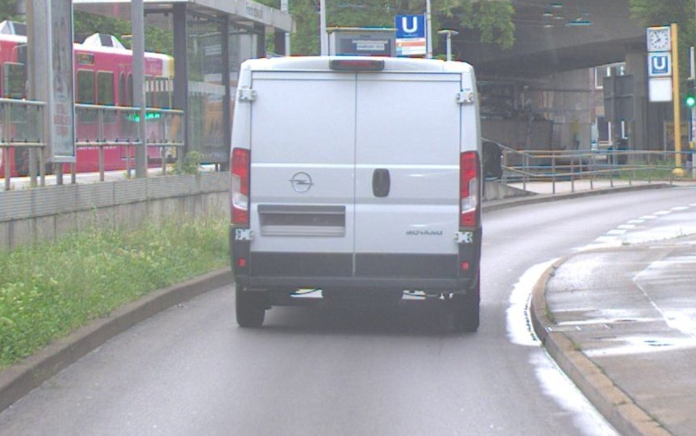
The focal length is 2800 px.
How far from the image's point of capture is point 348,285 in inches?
856

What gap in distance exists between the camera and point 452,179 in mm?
21682

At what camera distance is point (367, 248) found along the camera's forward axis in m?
21.8

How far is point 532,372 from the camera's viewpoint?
62.4ft

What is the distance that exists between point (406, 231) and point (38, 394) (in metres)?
5.98

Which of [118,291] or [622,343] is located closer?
[622,343]

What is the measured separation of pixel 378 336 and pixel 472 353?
1.76 meters

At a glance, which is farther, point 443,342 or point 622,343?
point 443,342

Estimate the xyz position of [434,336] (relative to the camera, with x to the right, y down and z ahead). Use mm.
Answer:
(689, 942, 22373)

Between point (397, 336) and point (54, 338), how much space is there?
474cm

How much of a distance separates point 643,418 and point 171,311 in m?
9.71

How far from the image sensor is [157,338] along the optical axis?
21.5 metres

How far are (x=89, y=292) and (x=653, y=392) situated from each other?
655 centimetres

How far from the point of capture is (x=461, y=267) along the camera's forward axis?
21.7 meters

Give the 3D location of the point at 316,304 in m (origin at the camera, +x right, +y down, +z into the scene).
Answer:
(-0.25, 0.69, 22.60)

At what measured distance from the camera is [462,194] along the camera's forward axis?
21697mm

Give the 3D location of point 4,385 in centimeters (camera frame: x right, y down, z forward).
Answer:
(-191, 93, 1564)

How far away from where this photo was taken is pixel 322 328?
75.9ft

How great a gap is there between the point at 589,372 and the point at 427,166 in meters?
3.63

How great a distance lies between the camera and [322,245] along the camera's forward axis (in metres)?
21.8
